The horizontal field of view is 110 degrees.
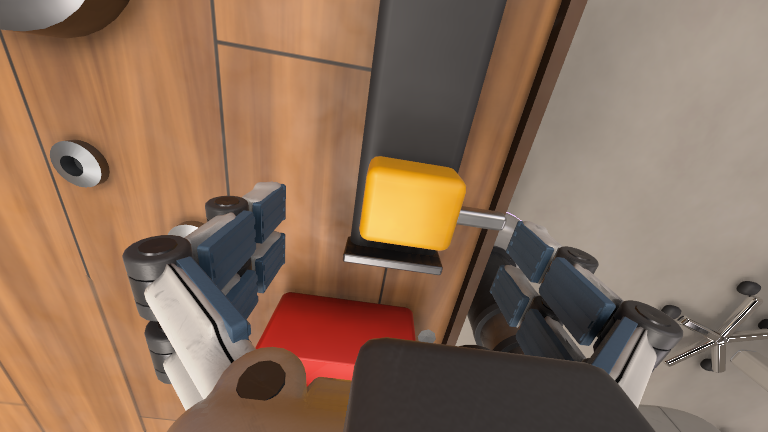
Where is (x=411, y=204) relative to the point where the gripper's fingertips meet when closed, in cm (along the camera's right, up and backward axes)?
(0.8, 2.0, 0.3)

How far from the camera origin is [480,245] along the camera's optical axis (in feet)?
0.801

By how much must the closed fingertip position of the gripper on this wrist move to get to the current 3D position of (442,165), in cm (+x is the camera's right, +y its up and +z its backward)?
(3.3, 4.8, -3.4)

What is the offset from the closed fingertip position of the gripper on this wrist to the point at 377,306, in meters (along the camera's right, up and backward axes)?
(-0.013, -0.074, -0.114)

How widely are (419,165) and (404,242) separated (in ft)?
0.150

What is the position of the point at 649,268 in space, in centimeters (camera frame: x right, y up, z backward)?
(123.3, -24.4, -126.0)

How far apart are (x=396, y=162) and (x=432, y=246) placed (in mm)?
53

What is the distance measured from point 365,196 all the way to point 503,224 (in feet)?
0.265

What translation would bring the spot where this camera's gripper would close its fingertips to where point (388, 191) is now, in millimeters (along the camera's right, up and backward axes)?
(-4, 27, 6)

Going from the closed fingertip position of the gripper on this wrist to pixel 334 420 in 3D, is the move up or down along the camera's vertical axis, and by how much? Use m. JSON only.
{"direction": "down", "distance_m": 0.018}

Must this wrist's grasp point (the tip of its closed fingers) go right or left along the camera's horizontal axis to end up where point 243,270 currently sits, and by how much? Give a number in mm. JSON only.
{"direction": "left", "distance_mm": 67}

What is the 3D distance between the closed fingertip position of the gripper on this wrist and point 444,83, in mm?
99

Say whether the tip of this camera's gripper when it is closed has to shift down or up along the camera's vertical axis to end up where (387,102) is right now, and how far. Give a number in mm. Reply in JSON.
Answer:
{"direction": "up", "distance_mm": 84}

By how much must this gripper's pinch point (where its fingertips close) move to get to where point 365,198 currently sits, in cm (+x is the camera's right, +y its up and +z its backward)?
(-1.7, 2.4, 0.1)

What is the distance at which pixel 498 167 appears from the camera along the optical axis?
8.38 inches

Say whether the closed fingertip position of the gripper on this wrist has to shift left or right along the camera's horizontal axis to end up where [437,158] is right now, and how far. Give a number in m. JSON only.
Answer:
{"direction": "right", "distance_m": 0.029}

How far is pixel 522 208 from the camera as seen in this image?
3.749 ft

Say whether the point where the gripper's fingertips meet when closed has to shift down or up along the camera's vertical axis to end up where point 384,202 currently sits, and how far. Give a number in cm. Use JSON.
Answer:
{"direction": "up", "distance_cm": 2.1}

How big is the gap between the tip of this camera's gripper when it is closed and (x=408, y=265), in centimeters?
5.7

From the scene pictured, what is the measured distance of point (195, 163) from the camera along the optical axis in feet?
0.699
